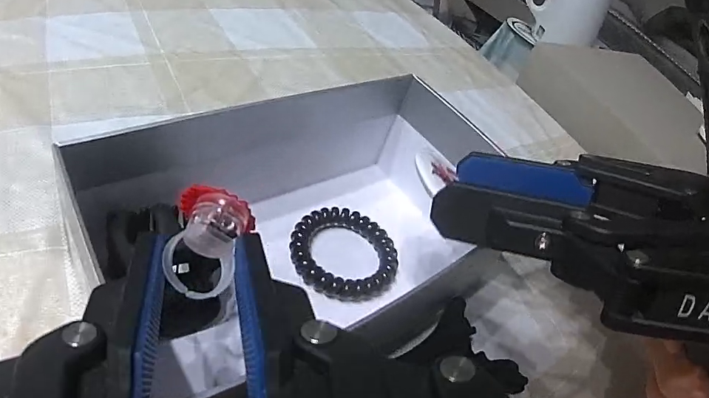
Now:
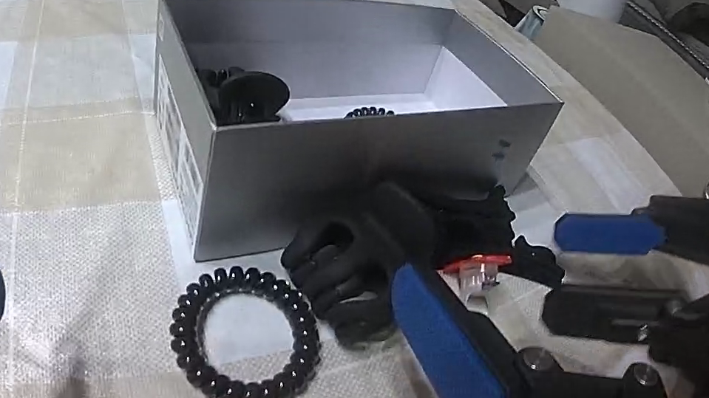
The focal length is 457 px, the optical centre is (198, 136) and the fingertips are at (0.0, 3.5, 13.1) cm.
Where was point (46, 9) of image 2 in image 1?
out of view
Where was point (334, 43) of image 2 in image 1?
[279, 143]
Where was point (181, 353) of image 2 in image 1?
out of view
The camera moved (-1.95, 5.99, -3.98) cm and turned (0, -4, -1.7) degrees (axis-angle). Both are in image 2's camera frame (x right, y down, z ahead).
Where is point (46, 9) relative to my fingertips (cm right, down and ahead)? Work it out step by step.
In image 1: out of view, so can't triangulate
Estimated depth: about 32.3 cm
Right of the camera: about -11.5 cm
Down from the camera: about -9.6 cm
From the fingertips = (right, down, depth) - fingertips = (-11.5, -9.6, 32.3) - (0.0, 3.5, 13.1) = (-11.5, -13.1, 19.2) cm
Would the fingertips close on that exact spot? no
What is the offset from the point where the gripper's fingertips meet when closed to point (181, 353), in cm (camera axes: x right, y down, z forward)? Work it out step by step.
In image 1: out of view, so can't triangulate
Estimated depth: about 13.4 cm
Right of the camera: about -0.5 cm
Down from the camera: about 6.9 cm
From the fingertips = (right, down, depth) - fingertips = (-0.5, 6.9, 13.4) - (0.0, 3.5, 13.1) = (-0.5, 3.4, 0.3) cm
Would the fingertips close on that exact spot? no
